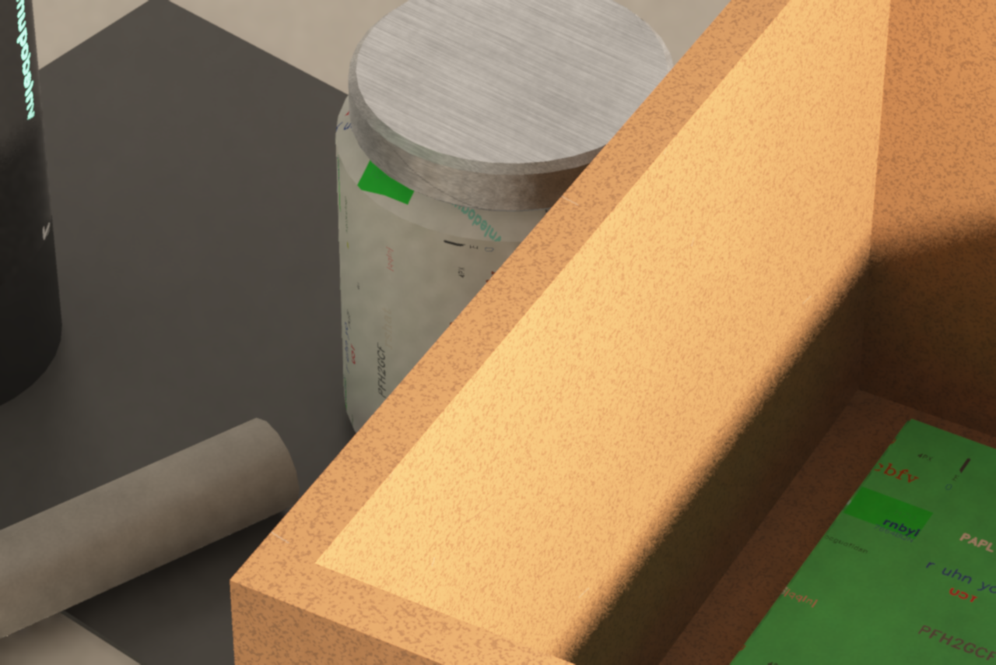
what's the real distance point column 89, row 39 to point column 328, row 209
Approximately 11.1 cm.
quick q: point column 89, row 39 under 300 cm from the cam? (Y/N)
Y
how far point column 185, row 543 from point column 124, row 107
Around 20.2 cm, point to point.
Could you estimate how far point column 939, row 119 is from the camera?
It's 97.0 cm away.
